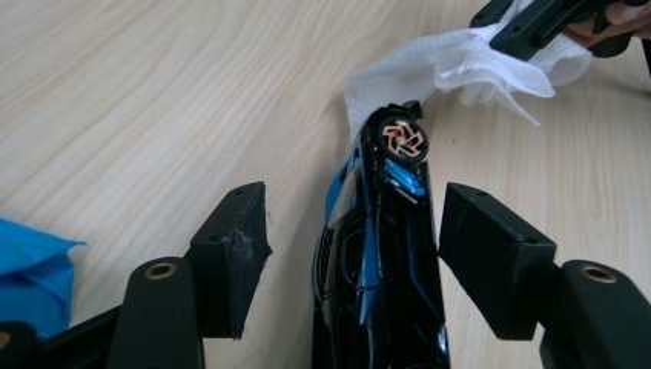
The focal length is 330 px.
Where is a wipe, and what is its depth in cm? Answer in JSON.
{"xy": [446, 62], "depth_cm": 15.6}
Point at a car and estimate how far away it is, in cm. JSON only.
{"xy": [378, 323], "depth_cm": 8.1}
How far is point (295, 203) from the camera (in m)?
0.178
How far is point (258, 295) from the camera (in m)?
0.151
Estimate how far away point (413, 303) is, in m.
0.083
